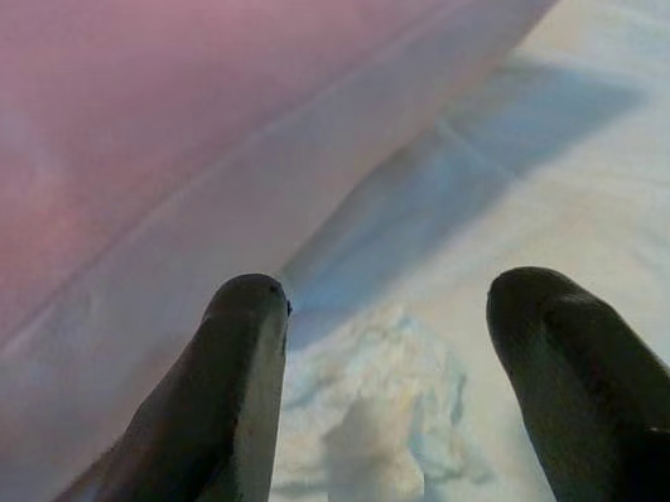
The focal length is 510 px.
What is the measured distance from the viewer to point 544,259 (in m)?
0.205

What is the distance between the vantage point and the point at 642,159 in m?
0.234

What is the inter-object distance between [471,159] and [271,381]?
0.189m

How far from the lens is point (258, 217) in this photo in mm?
138

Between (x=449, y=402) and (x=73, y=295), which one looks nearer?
(x=73, y=295)

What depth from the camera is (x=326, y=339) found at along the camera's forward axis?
185mm

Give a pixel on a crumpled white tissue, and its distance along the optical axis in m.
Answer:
(372,409), 0.166 m

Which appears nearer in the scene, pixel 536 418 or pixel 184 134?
pixel 536 418

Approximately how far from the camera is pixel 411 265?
0.210 meters

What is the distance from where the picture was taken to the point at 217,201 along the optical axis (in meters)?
0.127

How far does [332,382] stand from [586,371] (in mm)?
114

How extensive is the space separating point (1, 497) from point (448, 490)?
0.116 metres

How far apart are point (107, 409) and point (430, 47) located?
0.132 meters

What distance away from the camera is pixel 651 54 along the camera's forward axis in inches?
11.22

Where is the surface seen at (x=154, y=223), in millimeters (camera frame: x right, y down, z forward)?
(-41, -6, 119)

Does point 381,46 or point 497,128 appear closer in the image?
point 381,46

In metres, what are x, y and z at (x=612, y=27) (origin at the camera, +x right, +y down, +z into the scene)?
(0.166, -0.134, 0.306)

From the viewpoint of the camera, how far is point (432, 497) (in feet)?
0.492
